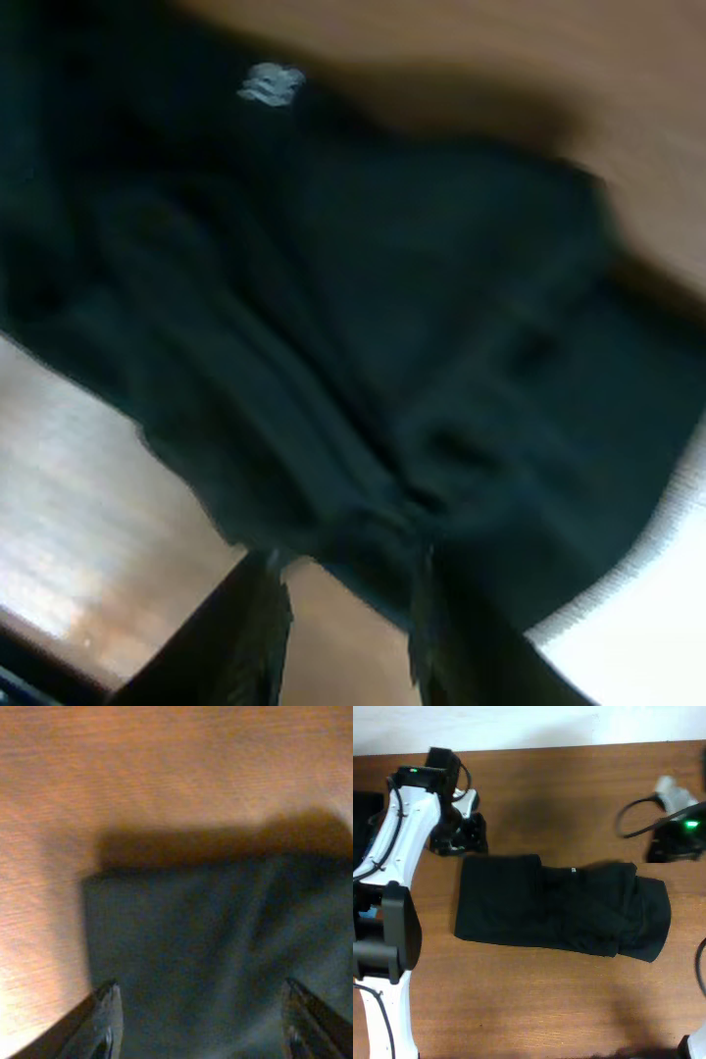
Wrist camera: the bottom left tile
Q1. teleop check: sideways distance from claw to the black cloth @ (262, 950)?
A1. In the left-right direction, the black cloth @ (262, 950) is displaced from the claw by 1.4 in right.

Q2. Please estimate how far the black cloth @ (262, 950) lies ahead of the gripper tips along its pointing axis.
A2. Moving straight along its axis, the tool tip reaches the level of the black cloth @ (262, 950) after 3.1 in.

